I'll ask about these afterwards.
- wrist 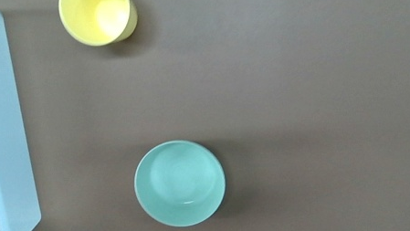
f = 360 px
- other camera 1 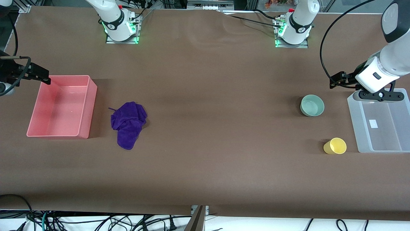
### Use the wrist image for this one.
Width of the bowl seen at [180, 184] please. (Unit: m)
0.126 m.

